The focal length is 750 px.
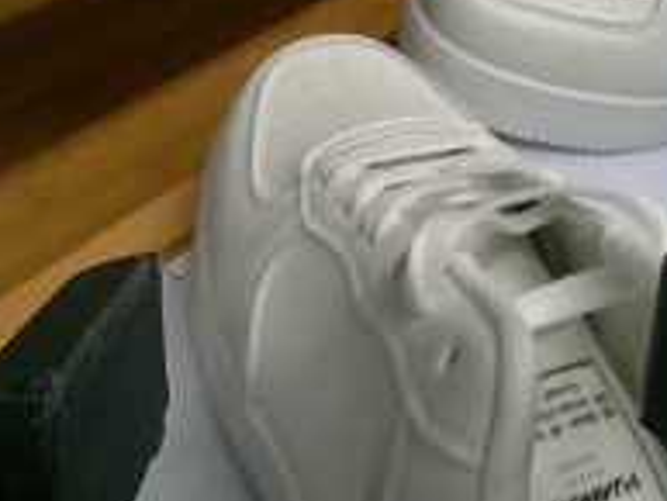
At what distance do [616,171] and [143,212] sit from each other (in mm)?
187

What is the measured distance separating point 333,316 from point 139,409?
0.245 feet

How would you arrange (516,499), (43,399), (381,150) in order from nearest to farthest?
(43,399) < (516,499) < (381,150)

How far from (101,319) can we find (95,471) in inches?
0.65

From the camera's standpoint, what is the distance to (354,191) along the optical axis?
0.178 m

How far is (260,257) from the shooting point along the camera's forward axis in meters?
0.188

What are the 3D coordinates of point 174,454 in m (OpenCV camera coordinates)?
(-0.045, 0.058, 0.214)

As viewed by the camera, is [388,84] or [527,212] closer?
[527,212]

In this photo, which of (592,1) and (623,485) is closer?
(623,485)

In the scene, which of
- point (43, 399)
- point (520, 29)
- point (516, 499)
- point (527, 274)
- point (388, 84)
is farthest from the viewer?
point (520, 29)

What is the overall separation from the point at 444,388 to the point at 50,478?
0.192 feet

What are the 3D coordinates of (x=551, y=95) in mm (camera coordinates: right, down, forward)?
(85, -61, 290)

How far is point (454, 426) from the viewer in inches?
4.02

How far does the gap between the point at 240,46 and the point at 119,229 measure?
0.123 m

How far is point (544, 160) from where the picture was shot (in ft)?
1.005

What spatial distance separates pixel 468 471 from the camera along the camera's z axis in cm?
9.5

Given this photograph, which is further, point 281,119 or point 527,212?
point 281,119

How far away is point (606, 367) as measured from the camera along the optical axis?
5.97 inches

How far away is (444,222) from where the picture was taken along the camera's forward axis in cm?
14.1

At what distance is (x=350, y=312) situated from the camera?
0.158m

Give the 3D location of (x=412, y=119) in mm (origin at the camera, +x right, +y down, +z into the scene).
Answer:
(23, -38, 215)

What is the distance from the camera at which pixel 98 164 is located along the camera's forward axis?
0.939 ft
